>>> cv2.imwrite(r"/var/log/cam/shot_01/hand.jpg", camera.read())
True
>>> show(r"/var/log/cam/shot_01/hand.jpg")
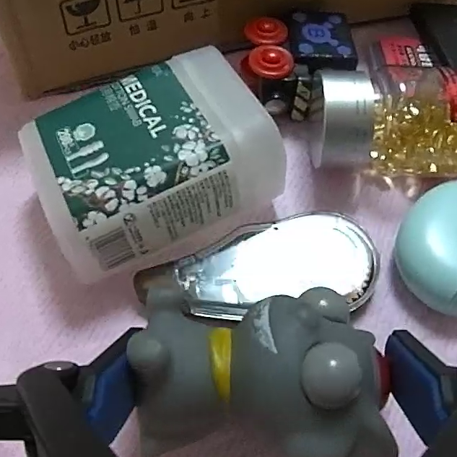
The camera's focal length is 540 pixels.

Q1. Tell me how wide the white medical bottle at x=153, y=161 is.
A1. 8.1 centimeters

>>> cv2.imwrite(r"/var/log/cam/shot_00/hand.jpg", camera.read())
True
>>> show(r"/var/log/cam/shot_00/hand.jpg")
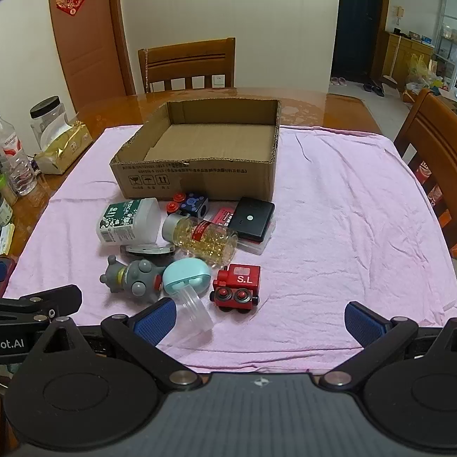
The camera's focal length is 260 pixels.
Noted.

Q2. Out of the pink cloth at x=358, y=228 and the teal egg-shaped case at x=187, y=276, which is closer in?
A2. the teal egg-shaped case

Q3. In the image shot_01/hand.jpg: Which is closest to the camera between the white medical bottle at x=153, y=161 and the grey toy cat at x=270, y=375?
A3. the grey toy cat

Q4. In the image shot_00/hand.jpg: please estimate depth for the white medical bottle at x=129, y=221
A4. 31.2 centimeters

